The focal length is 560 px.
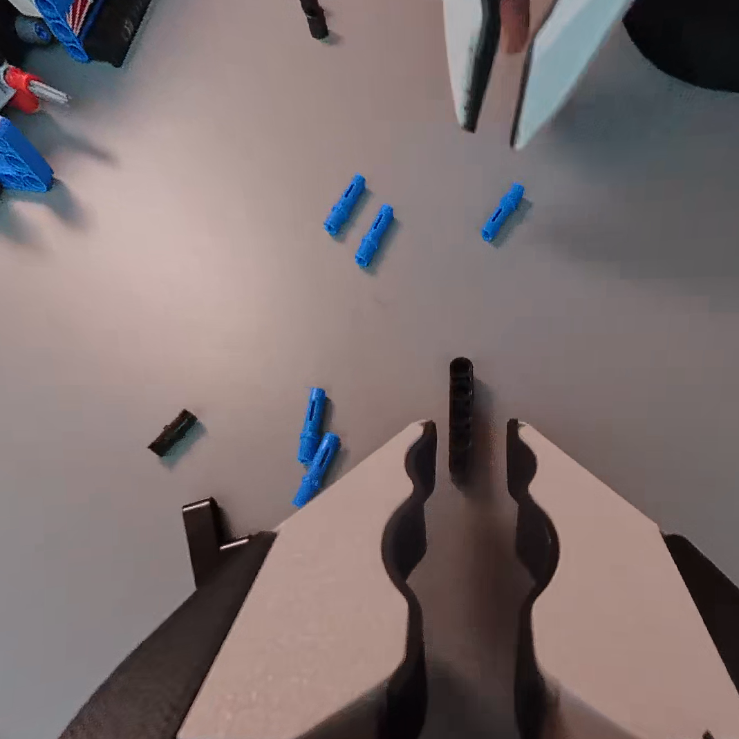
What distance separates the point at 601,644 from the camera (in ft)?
0.213

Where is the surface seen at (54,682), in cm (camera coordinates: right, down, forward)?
(-8.3, 8.6, 15.4)

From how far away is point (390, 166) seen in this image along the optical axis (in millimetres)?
227

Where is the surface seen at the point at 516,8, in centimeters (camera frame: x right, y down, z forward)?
(5.3, -11.9, 21.1)

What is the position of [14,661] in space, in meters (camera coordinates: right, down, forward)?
(-0.094, 0.081, 0.159)

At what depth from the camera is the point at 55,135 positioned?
0.842 feet

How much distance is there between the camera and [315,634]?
7.3 centimetres

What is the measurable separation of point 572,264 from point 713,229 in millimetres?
53

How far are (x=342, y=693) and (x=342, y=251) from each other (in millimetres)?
167

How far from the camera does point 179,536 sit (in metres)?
0.169

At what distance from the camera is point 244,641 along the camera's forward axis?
0.243ft

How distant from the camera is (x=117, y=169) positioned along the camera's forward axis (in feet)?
0.802

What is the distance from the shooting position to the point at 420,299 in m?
0.197

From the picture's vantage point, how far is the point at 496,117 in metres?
0.231
